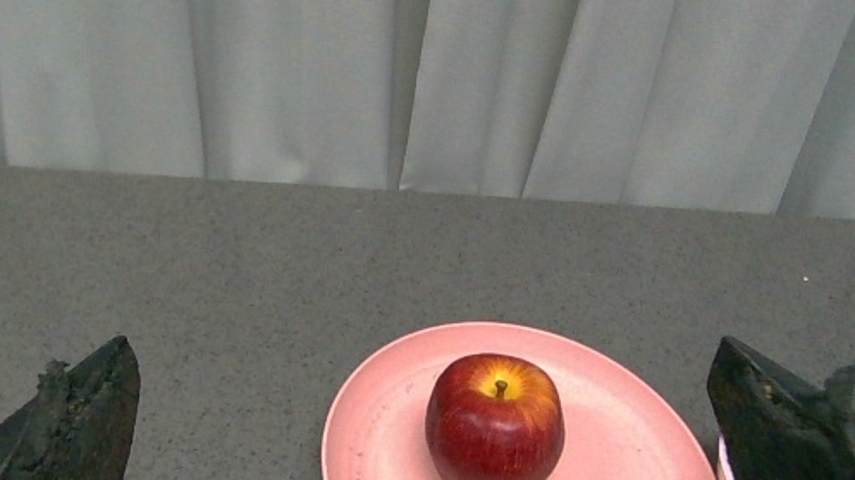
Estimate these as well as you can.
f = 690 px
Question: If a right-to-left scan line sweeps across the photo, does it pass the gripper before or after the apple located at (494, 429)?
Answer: after

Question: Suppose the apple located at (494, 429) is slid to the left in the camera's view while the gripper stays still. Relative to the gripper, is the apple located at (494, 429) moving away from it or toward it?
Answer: toward it

